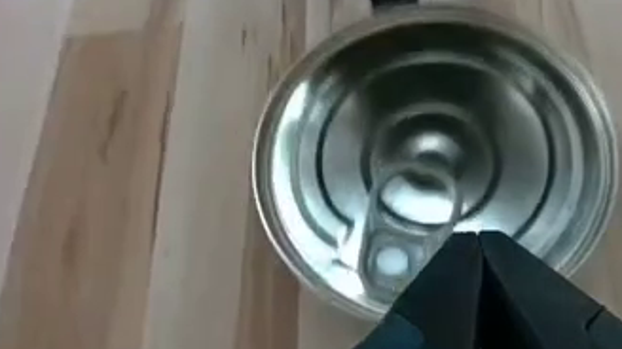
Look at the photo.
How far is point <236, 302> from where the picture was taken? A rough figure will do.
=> Point <236, 302> sits about 7 in away.
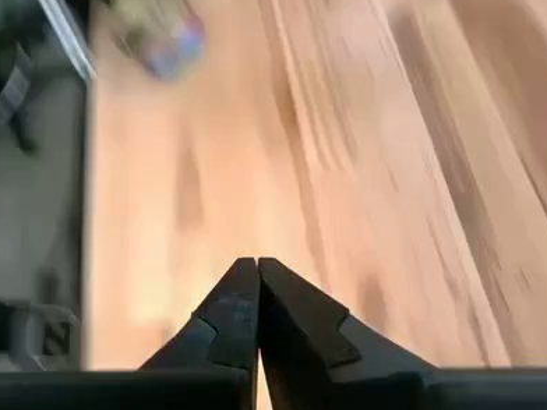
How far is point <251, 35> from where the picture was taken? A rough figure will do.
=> Point <251, 35> sits about 17 in away.
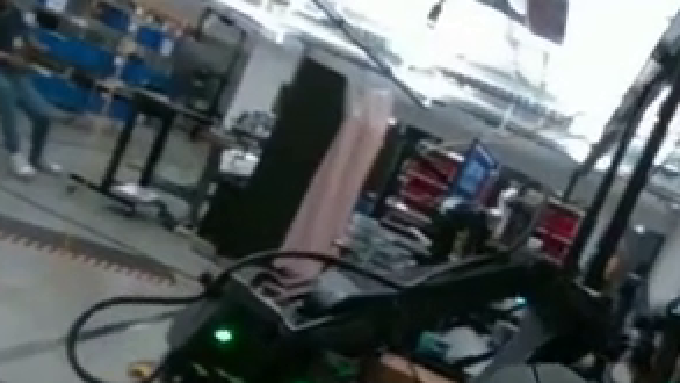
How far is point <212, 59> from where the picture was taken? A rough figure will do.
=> Point <212, 59> sits about 220 in away.
